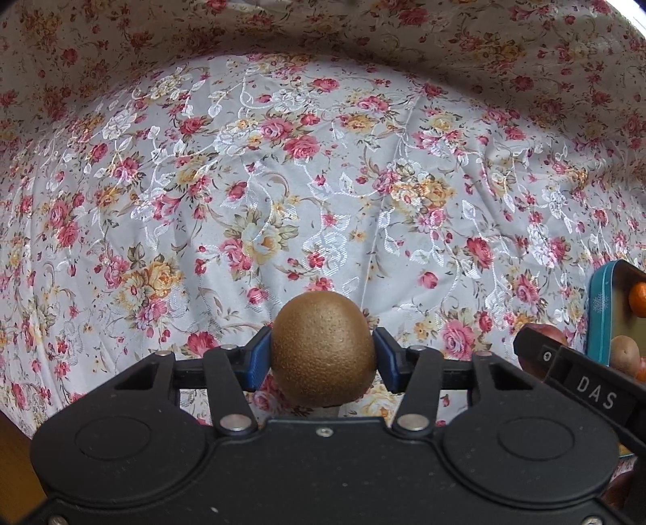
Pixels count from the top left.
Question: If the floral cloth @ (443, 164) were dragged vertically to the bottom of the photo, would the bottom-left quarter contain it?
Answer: no

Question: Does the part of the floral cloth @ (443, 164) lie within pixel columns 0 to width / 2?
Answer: no

